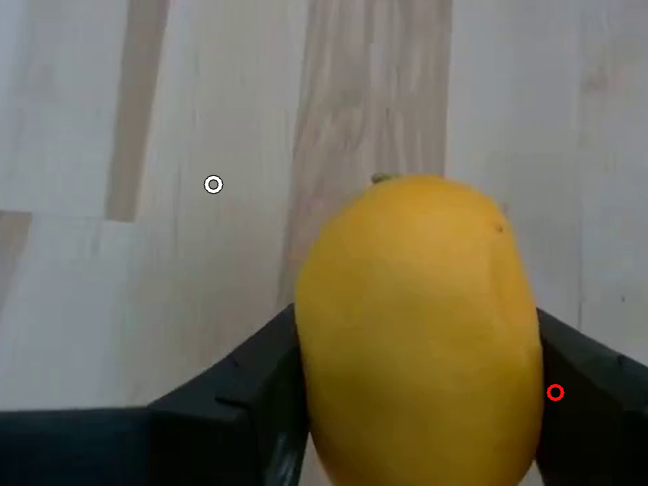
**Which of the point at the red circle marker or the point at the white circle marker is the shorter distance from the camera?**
point at the red circle marker

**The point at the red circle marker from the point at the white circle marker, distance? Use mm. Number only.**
104

